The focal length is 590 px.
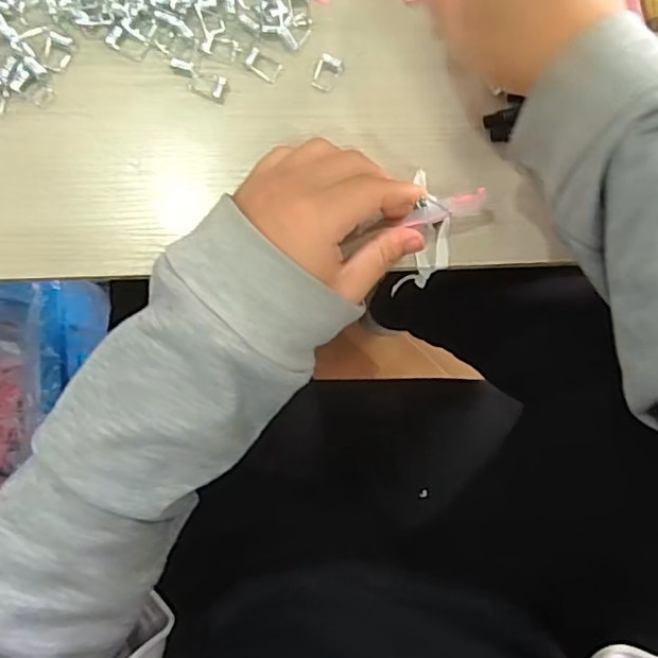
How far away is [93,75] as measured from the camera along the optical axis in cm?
39.3

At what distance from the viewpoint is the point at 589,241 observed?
0.305 m

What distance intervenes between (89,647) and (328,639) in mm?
132

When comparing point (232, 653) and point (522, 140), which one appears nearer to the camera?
point (522, 140)

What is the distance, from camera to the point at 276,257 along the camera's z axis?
0.309 meters

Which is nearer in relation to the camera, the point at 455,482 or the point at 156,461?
the point at 156,461

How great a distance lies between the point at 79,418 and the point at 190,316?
0.080 metres

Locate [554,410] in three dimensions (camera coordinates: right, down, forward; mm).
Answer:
(195, 68, 486)

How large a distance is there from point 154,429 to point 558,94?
0.865ft

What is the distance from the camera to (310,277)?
0.315 meters

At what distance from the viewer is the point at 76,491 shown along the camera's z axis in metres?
0.318

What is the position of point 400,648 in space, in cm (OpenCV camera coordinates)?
(4.6, 18.8, 35.9)

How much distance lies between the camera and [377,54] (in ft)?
1.268

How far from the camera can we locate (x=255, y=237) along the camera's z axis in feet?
1.031

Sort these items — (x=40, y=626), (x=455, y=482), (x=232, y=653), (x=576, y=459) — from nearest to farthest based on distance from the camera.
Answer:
1. (x=40, y=626)
2. (x=232, y=653)
3. (x=576, y=459)
4. (x=455, y=482)

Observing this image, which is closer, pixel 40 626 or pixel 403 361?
pixel 40 626

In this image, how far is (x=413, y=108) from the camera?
1.256ft

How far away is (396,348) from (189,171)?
76.4 centimetres

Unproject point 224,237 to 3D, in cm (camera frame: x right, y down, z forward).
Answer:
(-5.3, -5.1, 32.8)

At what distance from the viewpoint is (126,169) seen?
392 mm

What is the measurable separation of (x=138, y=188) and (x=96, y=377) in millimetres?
126

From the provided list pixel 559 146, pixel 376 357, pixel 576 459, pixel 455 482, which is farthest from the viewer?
pixel 376 357

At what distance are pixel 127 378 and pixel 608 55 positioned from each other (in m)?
0.288
